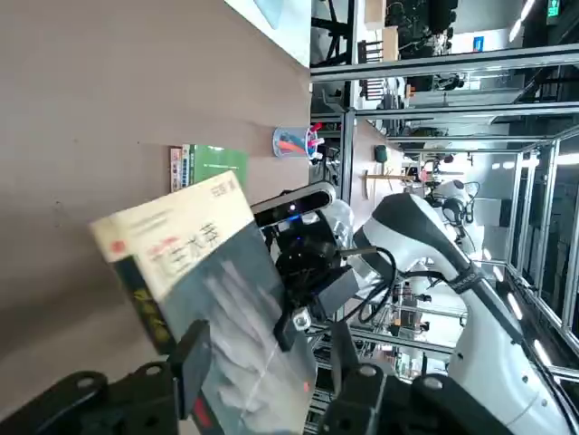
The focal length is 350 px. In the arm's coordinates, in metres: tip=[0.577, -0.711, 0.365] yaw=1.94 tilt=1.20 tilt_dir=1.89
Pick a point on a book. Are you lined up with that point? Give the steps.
Book: at (209, 271)
Spot straight below the gripper: left of the image
Offset right in the image ≈ 0.081 m
Offset up in the image ≈ -0.006 m
Image right, in the arm's axes = (cos(yaw), sin(yaw)) = (cos(1.94), sin(1.94)) = (-0.361, 0.933)
Image up, in the arm's axes = (-sin(yaw), cos(yaw)) = (-0.933, -0.361)
Move = offset right × image right + offset up × image up = 0.081 × (-0.361, 0.933) + (-0.006) × (-0.933, -0.361) = (-0.024, 0.078) m
Target = tip + move = (0.577, -0.711) + (-0.024, 0.078) = (0.553, -0.633) m
Distance to move = √((-0.024)² + 0.078²) = 0.082 m
Lined up (within 0.02 m)? 0.082 ≥ 0.02, so no
